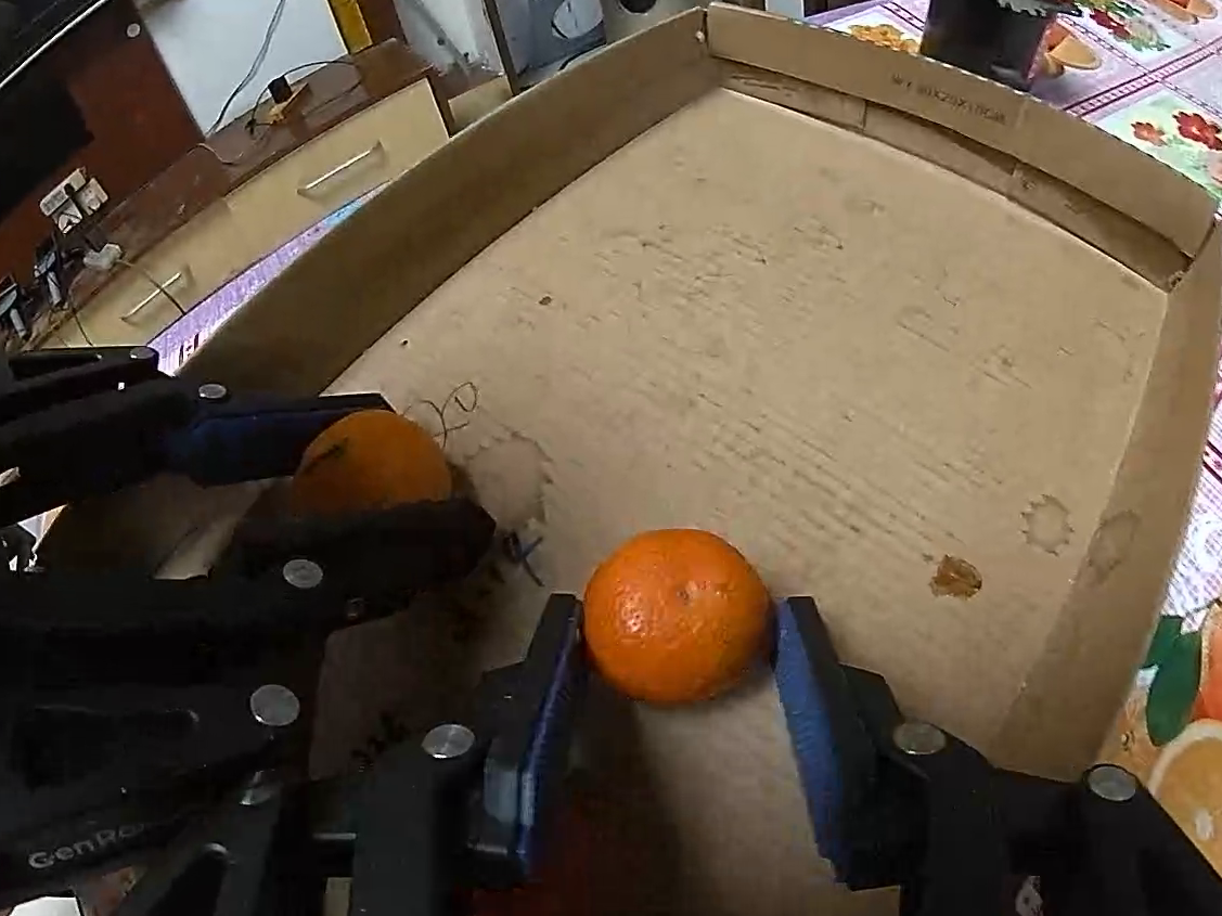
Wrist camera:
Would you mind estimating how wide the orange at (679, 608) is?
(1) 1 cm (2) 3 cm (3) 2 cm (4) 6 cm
(2)
